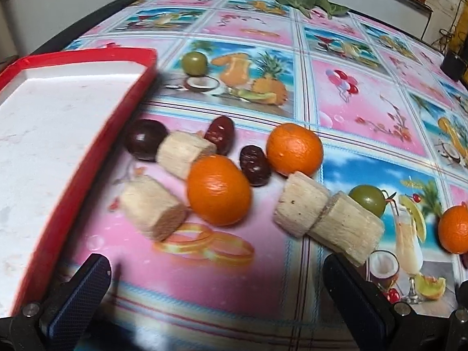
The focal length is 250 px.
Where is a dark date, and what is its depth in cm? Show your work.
Location: (256, 165)
Edge pixels: (245, 146), (264, 185)
Size in the image = sqrt((264 - 245)^2 + (185 - 146)^2) = 43 px
Real size: about 2.7 cm
Distance from the camera = focal length * real size / size in the image = 250 * 2.7 / 43 = 15.7 cm
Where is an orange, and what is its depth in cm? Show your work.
Location: (219, 189)
Edge pixels: (193, 164), (242, 220)
Size in the image = sqrt((242 - 193)^2 + (220 - 164)^2) = 74 px
Real size: about 3.9 cm
Distance from the camera = focal length * real size / size in the image = 250 * 3.9 / 74 = 13.2 cm
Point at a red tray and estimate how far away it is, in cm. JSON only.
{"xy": [74, 196], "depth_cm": 11.9}
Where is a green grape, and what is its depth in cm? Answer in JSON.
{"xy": [368, 199], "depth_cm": 12.9}
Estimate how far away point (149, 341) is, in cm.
10.0
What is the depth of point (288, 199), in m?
0.122
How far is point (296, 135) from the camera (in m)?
0.140
